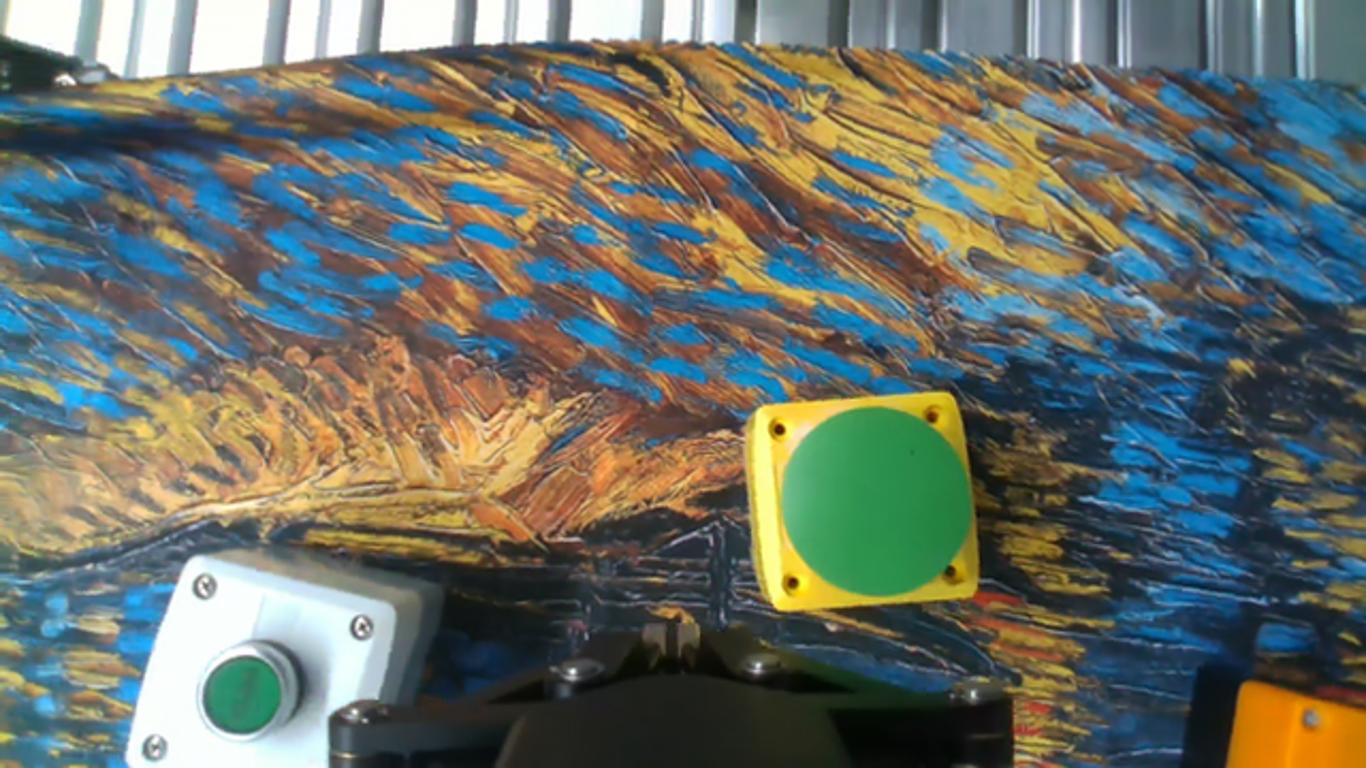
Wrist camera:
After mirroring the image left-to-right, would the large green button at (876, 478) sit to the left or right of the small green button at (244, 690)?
Left.

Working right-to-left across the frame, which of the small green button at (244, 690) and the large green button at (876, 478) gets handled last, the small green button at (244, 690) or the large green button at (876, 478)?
The small green button.

